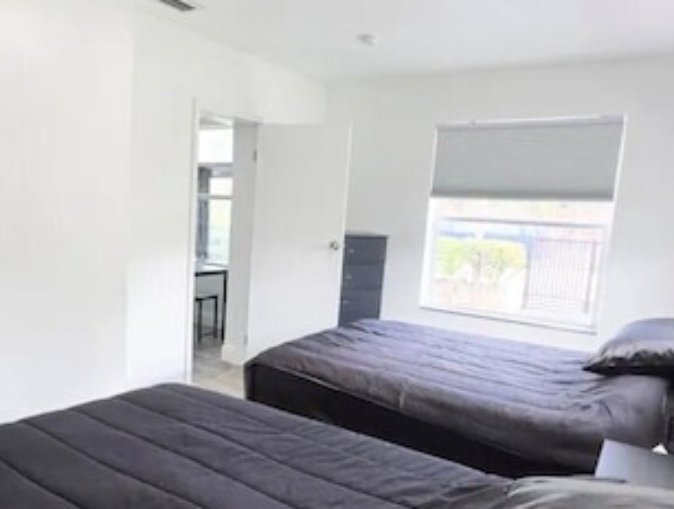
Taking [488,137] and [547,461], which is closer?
[547,461]

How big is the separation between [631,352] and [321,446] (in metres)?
1.52

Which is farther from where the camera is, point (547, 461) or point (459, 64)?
point (459, 64)

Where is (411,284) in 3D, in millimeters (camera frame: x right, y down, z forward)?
(547, 246, 4708)

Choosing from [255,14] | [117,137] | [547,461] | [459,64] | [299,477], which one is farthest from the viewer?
[459,64]

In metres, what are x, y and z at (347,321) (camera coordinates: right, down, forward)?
(0.05, 0.55, 4.68)

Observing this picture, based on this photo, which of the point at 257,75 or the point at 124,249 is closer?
the point at 124,249

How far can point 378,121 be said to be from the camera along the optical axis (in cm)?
481

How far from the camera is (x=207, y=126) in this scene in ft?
17.8

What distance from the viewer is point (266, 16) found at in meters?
3.31

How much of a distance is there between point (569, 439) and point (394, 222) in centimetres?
286

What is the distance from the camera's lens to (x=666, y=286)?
3.98 metres

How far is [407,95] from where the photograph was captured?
4683 mm

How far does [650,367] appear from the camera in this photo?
8.22ft

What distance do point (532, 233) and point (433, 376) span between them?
2.18 meters

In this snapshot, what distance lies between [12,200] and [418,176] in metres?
3.14

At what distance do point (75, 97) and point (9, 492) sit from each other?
1.78 m

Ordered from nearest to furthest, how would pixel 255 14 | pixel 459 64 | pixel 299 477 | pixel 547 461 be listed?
pixel 299 477, pixel 547 461, pixel 255 14, pixel 459 64

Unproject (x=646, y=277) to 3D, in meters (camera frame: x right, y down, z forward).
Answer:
(1.92, 0.16, 4.02)

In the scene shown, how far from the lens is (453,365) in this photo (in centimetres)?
278

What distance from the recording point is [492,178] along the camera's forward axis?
177 inches

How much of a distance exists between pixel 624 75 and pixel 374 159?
1737 millimetres

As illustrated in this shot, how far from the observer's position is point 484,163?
4.52m
